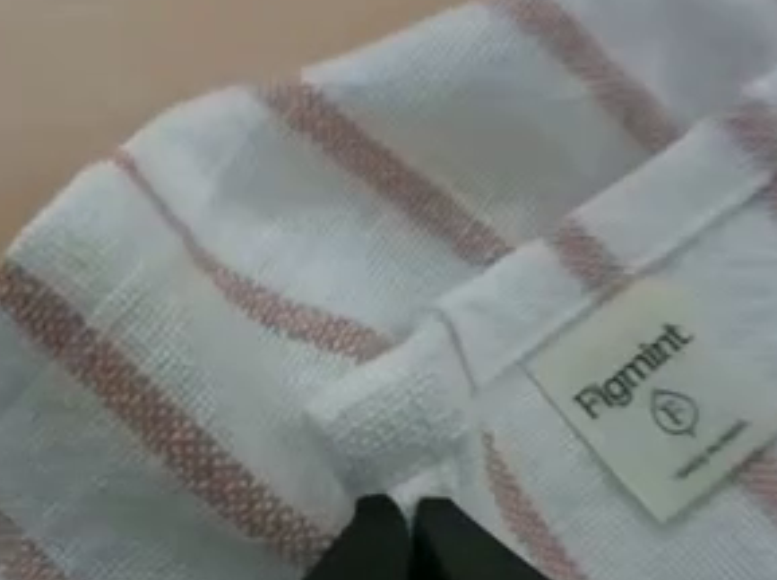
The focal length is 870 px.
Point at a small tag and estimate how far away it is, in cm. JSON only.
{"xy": [665, 406], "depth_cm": 14.3}
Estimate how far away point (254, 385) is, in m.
0.127
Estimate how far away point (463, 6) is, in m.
0.148
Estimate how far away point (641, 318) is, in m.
0.147
